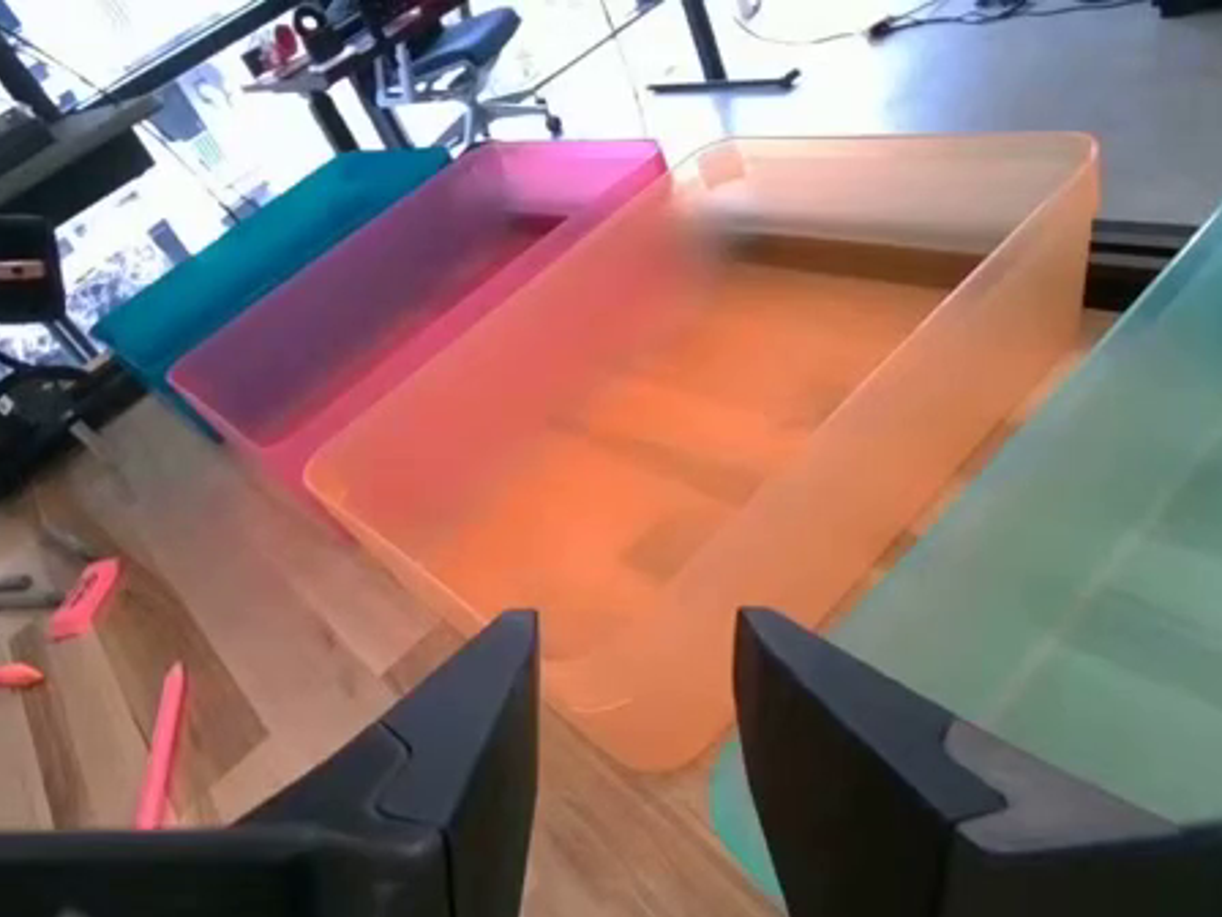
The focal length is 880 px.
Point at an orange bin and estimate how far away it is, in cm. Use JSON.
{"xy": [664, 454], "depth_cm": 36.9}
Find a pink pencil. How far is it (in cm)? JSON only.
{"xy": [154, 790], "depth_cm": 34.1}
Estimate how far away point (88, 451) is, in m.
0.657
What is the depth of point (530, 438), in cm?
41.2
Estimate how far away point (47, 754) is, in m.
0.392
